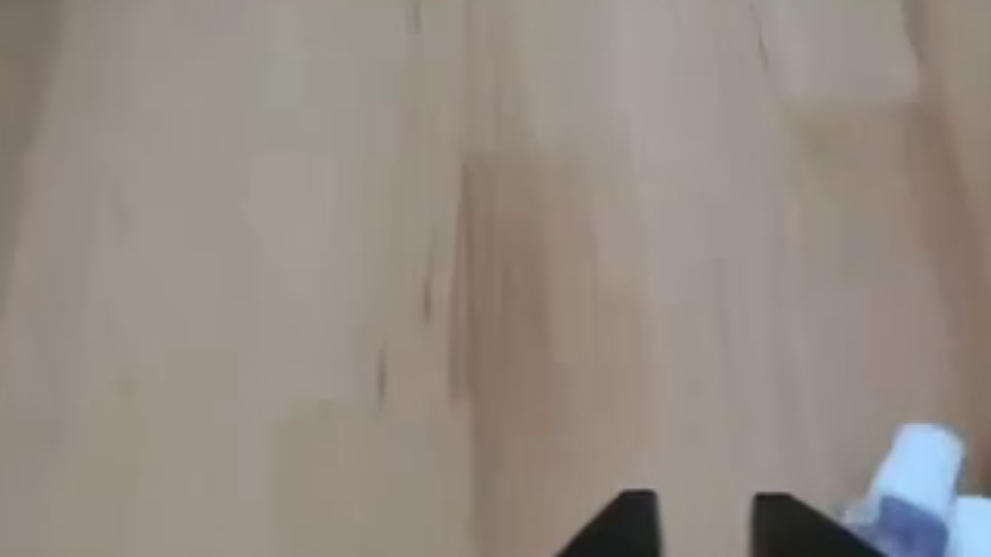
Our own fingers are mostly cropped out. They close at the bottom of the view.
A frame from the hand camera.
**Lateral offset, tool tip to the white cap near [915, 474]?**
right 5.4 centimeters

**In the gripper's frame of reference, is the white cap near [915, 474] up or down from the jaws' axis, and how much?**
down 4.1 centimeters

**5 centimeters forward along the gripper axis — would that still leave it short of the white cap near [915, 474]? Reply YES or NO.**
YES

